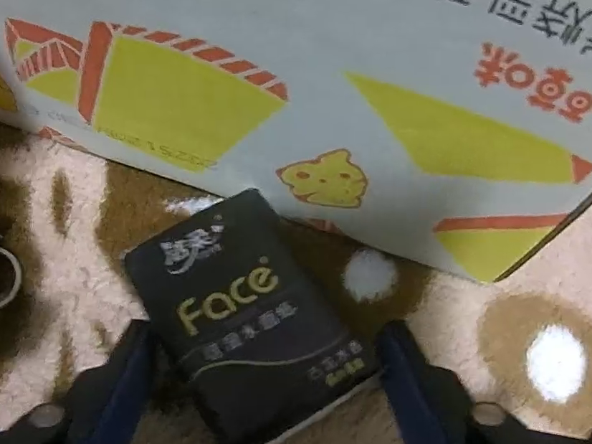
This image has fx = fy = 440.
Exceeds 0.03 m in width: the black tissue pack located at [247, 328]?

yep

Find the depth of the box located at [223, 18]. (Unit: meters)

around 0.080 m

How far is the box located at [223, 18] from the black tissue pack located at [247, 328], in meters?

around 0.071 m

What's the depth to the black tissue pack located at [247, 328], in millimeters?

around 105 mm

